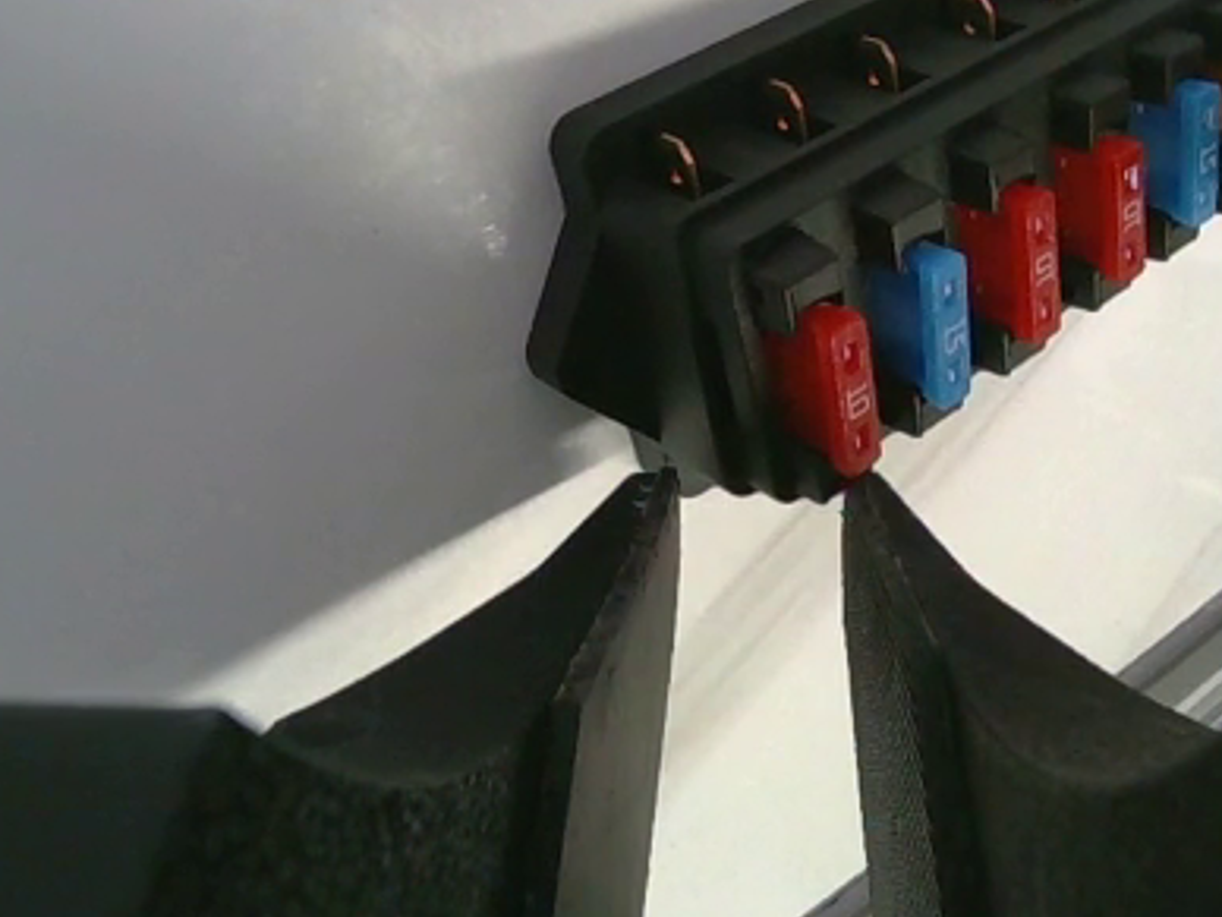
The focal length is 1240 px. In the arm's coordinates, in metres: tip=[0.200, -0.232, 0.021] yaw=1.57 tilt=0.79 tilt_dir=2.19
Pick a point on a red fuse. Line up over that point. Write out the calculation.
Red fuse: pixel (1015, 244)
Going straight down, the gripper lands at: (639, 436)
Gap right in the picture ≈ 0.028 m
Gap up in the picture ≈ 0.030 m
Picture right, in the arm's axes = (cos(yaw), sin(yaw)) = (cos(1.57), sin(1.57)) = (0.001, 1.000)
Picture up, in the arm's axes = (-sin(yaw), cos(yaw)) = (-1.000, 0.001)
Move = gap right × picture right + gap up × picture up = 0.028 × (0.001, 1.000) + 0.030 × (-1.000, 0.001) = (-0.030, 0.028) m
Target = tip + move = (0.200, -0.232) + (-0.030, 0.028) = (0.170, -0.204) m
Length of the move = √((-0.030)² + 0.028²) = 0.041 m
Lined up already (within 0.02 m)? 0.041 ≥ 0.02, so no
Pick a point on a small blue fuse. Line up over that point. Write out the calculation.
Small blue fuse: pixel (918, 307)
Going straight down, the gripper lands at: (639, 436)
Gap right in the picture ≈ 0.012 m
Gap up in the picture ≈ 0.027 m
Picture right, in the arm's axes = (cos(yaw), sin(yaw)) = (cos(1.57), sin(1.57)) = (0.001, 1.000)
Picture up, in the arm's axes = (-sin(yaw), cos(yaw)) = (-1.000, 0.001)
Move = gap right × picture right + gap up × picture up = 0.012 × (0.001, 1.000) + 0.027 × (-1.000, 0.001) = (-0.027, 0.012) m
Target = tip + move = (0.200, -0.232) + (-0.027, 0.012) = (0.173, -0.220) m
Length of the move = √((-0.027)² + 0.012²) = 0.030 m
Lined up already (within 0.02 m)? 0.030 ≥ 0.02, so no
